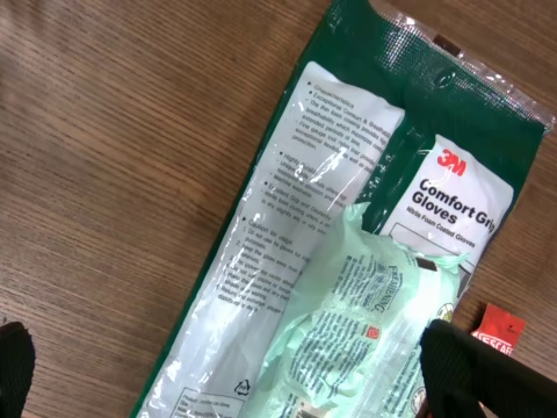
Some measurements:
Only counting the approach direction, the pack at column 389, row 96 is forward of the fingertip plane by 12 cm.
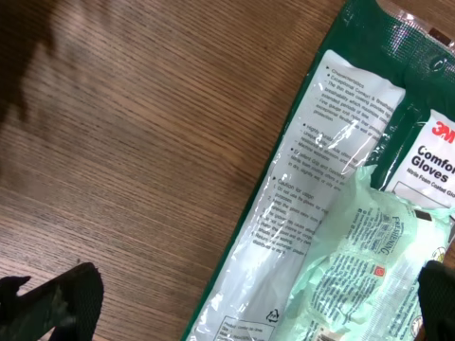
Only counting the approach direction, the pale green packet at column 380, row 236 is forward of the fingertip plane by 5 cm.
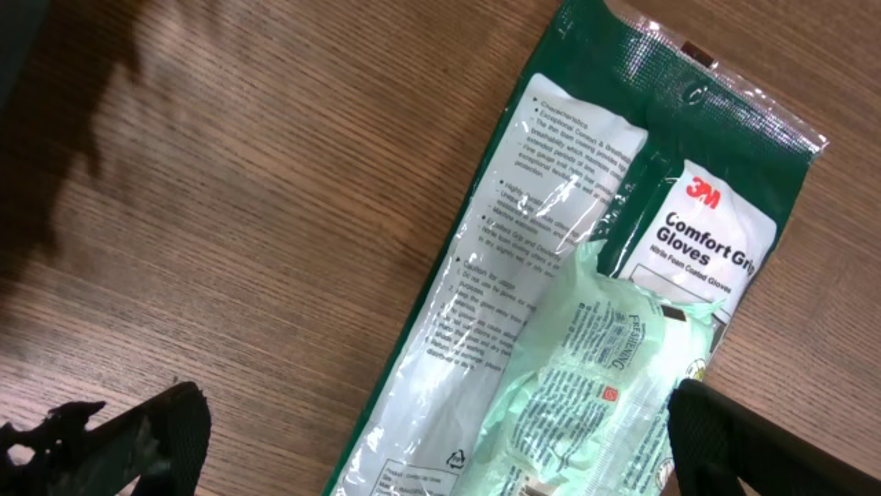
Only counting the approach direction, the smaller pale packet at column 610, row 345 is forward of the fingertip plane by 5 cm.
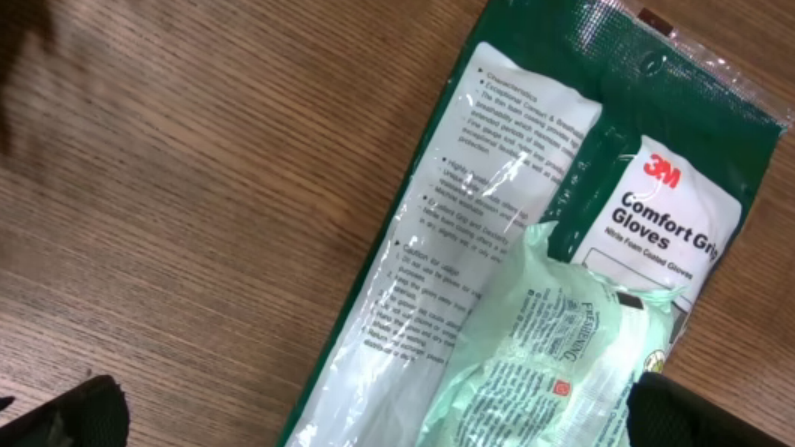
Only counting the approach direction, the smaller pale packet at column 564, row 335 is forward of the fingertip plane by 5 cm.
